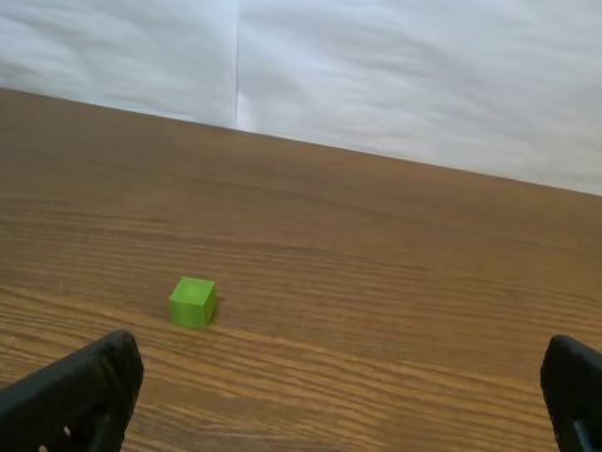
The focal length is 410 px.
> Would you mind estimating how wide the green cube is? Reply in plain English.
About 0.034 m.
